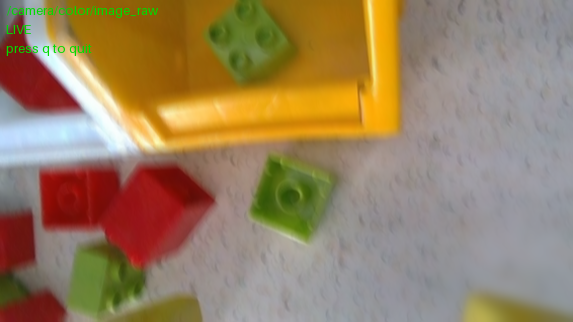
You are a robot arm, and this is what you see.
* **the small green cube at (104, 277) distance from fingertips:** 15.0 cm.
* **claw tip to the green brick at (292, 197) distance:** 9.8 cm.
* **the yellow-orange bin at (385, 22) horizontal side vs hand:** Right.
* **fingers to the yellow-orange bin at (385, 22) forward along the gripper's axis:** 6.3 cm.
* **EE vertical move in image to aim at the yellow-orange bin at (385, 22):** Up.
